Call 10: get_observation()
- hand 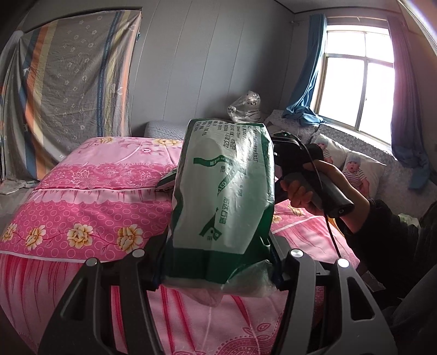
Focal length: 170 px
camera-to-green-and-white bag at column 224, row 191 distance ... 8.4 cm
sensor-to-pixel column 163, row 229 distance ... 24.0 cm
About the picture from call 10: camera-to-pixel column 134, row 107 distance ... 165.0 cm
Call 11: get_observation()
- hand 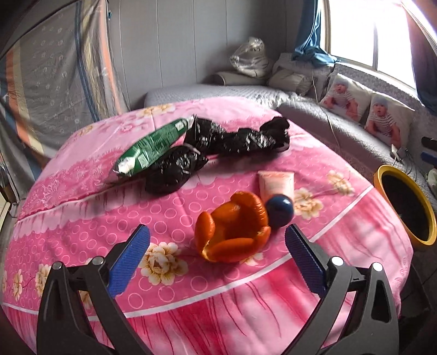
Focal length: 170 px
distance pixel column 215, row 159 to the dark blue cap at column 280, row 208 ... 14.7 cm
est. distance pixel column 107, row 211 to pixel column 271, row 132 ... 27.3 cm
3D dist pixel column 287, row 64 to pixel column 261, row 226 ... 208.8 cm
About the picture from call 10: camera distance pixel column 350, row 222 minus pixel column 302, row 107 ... -159.1 cm
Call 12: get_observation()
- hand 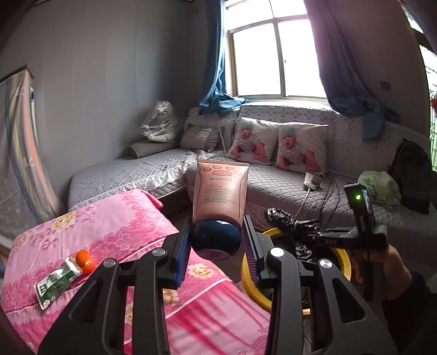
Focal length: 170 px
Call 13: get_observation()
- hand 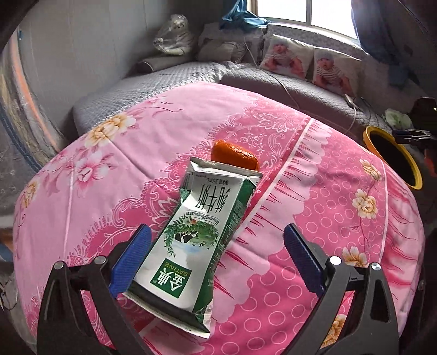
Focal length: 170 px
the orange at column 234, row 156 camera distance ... 18.2 cm
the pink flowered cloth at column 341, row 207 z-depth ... 16.0 cm
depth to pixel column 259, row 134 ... 25.4 cm
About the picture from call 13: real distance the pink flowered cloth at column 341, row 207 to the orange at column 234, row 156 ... 14.4 cm
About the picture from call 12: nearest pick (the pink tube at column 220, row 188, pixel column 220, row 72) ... the pink tube at column 220, row 188
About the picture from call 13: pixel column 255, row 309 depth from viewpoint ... 10.3 cm
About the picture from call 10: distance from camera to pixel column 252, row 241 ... 8.1 cm
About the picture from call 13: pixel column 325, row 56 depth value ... 82.3 cm
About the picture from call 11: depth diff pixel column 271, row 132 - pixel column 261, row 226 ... 13.6 cm
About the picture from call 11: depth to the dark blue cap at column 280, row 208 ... 15.1 cm
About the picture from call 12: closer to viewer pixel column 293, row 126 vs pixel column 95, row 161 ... pixel column 293, row 126
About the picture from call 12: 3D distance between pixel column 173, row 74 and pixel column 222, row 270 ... 240.7 cm
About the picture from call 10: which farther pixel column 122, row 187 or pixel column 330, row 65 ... pixel column 330, row 65
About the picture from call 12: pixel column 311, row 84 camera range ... 142.5 cm
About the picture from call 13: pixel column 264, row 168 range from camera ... 20.9 cm
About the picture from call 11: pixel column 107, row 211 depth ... 18.4 cm
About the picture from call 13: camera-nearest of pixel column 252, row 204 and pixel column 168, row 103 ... pixel column 252, row 204
